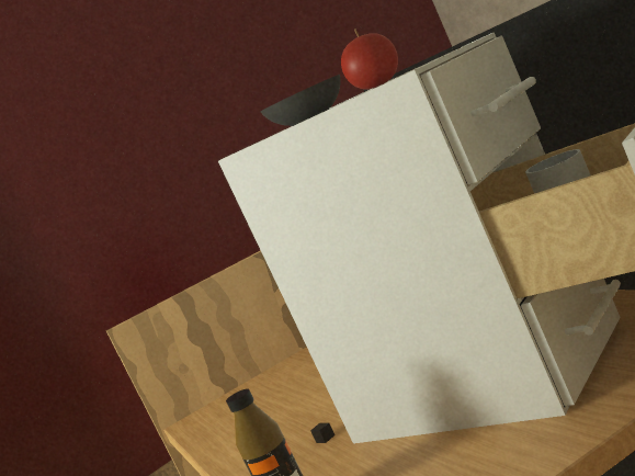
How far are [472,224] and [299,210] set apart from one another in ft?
0.743

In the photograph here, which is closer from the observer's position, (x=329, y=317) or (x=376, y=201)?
(x=376, y=201)

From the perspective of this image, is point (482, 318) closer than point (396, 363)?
Yes

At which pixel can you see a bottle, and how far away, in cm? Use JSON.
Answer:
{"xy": [265, 450], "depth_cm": 94.4}

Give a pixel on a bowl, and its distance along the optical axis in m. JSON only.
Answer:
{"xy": [304, 103], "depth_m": 1.043}

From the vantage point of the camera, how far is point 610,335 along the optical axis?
1.072 m

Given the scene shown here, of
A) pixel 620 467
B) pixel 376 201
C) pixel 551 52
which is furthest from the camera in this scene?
pixel 620 467

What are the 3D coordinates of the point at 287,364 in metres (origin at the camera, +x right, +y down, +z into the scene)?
(-0.059, 0.251, 1.644)

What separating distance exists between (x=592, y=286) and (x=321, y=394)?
0.508 meters

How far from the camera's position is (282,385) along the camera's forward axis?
152.8 centimetres

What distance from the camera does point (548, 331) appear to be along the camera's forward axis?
3.074 feet

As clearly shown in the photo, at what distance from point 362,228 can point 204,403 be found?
2.530ft

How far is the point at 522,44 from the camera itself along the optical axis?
127.5 cm

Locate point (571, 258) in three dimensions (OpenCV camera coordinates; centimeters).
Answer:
(27.0, 2.1, 87.7)

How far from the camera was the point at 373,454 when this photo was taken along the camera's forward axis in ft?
3.503

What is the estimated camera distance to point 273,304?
168.5cm

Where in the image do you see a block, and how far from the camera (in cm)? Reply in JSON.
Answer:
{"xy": [322, 432], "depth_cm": 117.4}

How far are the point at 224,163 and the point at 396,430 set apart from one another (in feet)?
1.353

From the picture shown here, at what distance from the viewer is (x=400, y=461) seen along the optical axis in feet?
3.329

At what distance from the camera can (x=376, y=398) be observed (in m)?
1.078
